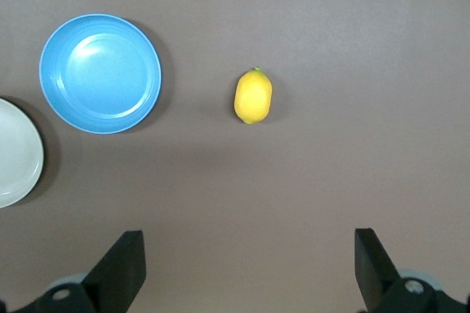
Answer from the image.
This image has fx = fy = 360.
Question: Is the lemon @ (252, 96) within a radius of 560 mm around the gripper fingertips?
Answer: yes

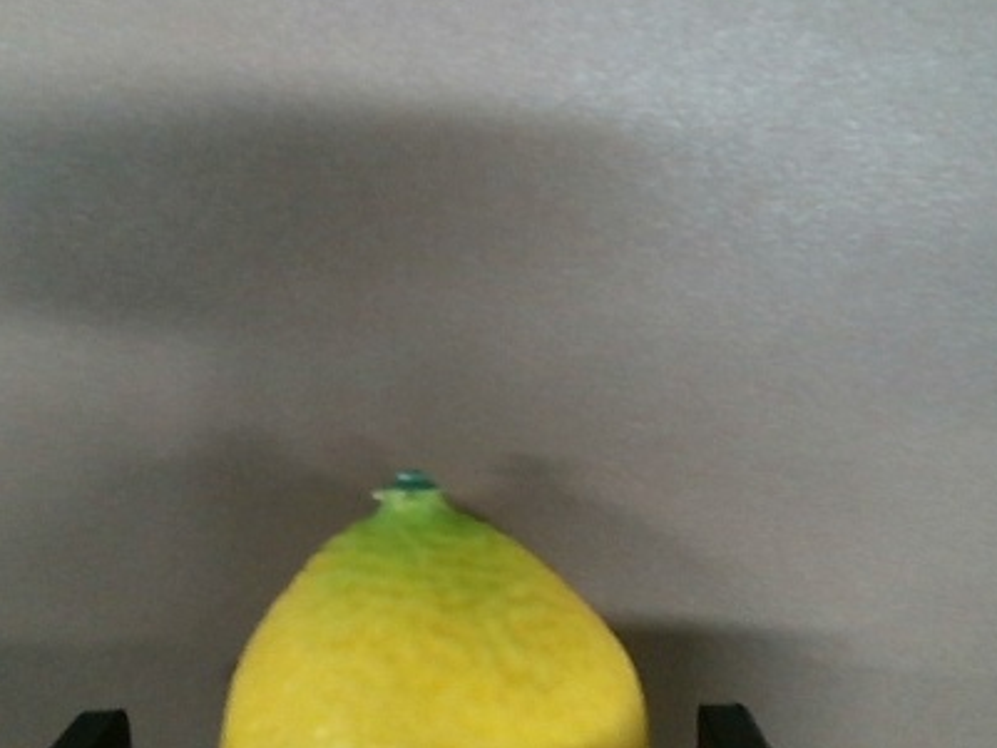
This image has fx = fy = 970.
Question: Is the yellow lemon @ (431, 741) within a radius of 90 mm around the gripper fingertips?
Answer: yes

